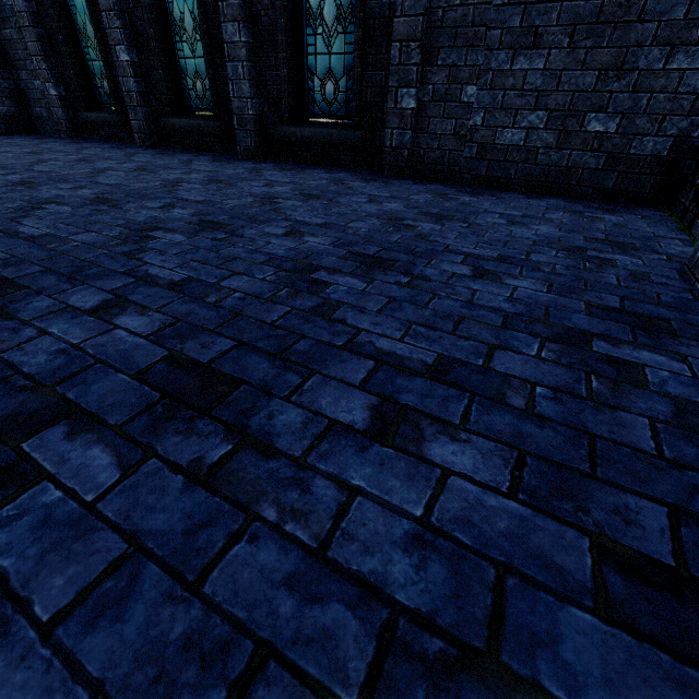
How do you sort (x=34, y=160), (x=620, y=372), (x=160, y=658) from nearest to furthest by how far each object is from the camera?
(x=160, y=658) → (x=620, y=372) → (x=34, y=160)

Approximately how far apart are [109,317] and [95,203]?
8.37ft

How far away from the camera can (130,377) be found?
4.21ft

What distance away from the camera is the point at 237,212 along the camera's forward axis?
3.31 m

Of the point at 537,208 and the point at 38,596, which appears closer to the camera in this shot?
the point at 38,596

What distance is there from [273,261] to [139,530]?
177 cm

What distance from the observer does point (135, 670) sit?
0.62 meters

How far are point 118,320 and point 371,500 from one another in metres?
1.42

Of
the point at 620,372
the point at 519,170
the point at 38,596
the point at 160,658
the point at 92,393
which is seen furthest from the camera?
the point at 519,170

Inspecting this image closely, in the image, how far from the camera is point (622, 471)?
3.33 feet

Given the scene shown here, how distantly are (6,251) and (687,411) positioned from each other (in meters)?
3.68

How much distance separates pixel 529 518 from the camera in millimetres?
887

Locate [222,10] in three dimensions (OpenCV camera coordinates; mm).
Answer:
(-2001, -5333, 5496)

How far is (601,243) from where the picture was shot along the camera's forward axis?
2.90 m

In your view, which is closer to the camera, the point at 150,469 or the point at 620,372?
the point at 150,469

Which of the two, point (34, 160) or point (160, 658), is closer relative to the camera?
point (160, 658)

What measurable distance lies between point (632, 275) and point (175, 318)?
2792 mm

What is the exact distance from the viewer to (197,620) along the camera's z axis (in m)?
0.69

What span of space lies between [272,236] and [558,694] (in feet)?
9.07

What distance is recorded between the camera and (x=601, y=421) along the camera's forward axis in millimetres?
1182

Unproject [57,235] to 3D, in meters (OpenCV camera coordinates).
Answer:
(-2.15, -0.84, 2.57)

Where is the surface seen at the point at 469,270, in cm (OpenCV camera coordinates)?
(78, -52, 229)

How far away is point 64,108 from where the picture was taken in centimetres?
853
